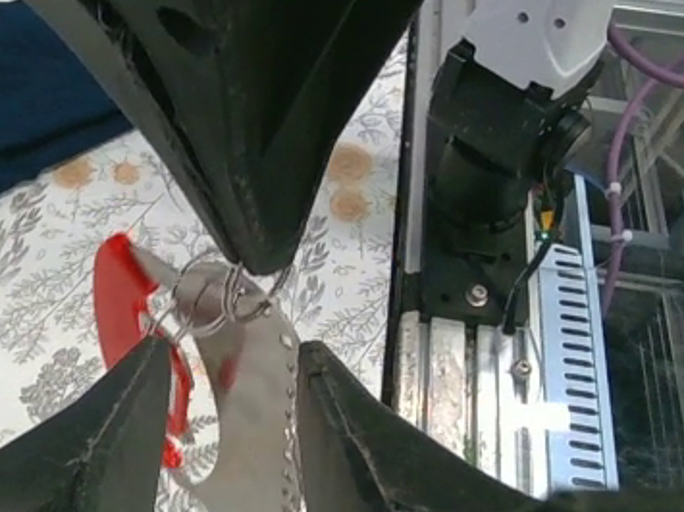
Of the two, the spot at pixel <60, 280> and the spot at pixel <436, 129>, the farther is the spot at pixel <436, 129>.
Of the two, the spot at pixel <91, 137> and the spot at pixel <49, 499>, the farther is the spot at pixel <91, 137>.
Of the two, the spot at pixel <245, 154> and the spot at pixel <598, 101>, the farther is the spot at pixel <598, 101>.
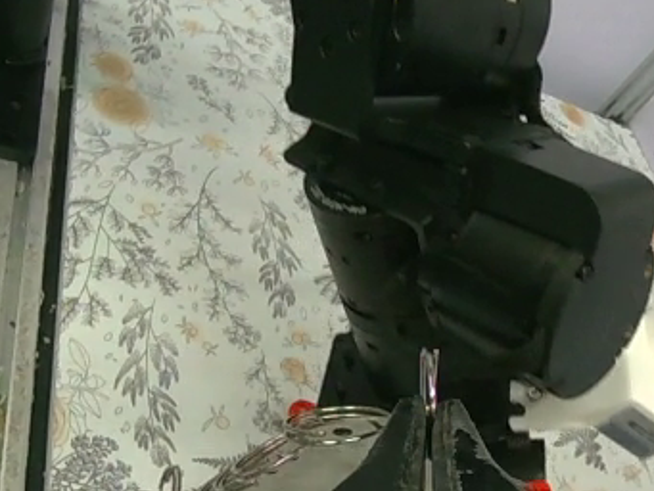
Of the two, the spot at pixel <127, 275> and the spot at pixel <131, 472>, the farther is the spot at pixel <127, 275>.
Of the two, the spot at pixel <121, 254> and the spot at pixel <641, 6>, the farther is the spot at pixel <641, 6>.
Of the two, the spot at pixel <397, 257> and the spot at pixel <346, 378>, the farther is the spot at pixel <346, 378>.
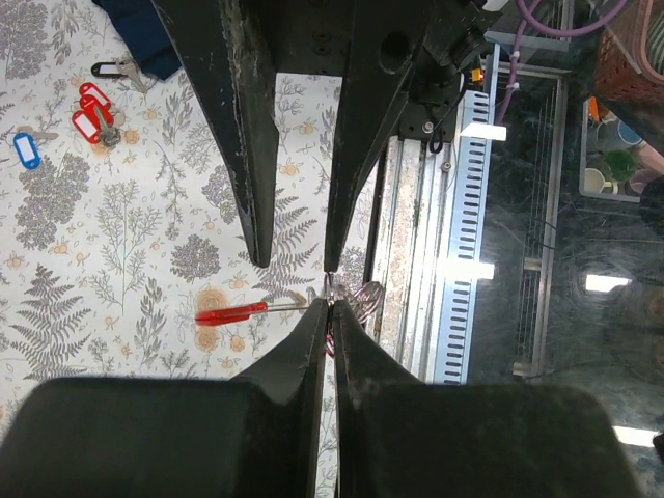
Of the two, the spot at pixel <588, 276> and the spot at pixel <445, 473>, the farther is the spot at pixel <588, 276>.
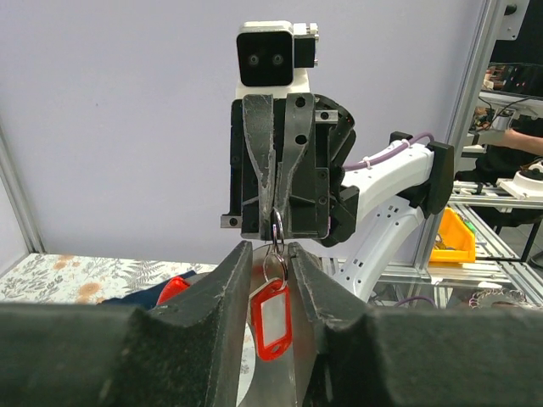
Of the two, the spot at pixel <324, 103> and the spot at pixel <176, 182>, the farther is the spot at pixel <176, 182>.
